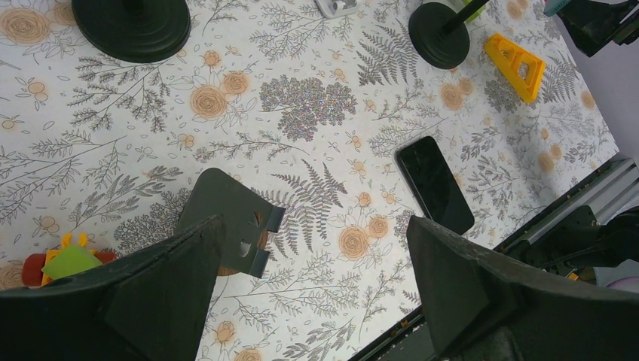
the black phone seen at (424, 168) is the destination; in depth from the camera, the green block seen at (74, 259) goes farther
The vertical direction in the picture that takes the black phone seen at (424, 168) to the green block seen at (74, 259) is down.
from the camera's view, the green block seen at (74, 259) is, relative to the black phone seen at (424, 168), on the left.
